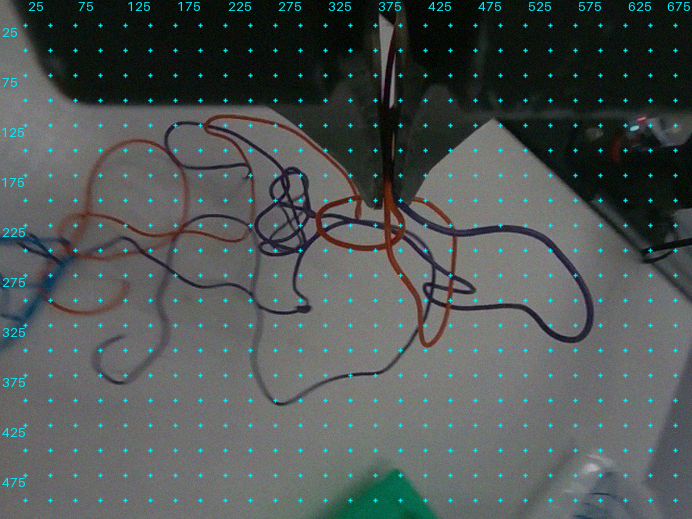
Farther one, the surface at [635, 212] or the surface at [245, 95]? the surface at [635, 212]
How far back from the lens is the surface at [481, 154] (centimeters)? 37.4 centimetres
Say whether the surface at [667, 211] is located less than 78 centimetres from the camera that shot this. yes
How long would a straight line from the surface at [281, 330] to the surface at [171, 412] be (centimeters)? 8.1 centimetres
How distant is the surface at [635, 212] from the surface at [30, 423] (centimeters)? 53.1 centimetres
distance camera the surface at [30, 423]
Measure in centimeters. 26.0 centimetres
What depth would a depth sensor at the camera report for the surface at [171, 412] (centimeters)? 28.9 centimetres
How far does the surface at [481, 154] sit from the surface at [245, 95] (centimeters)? 36.8 centimetres
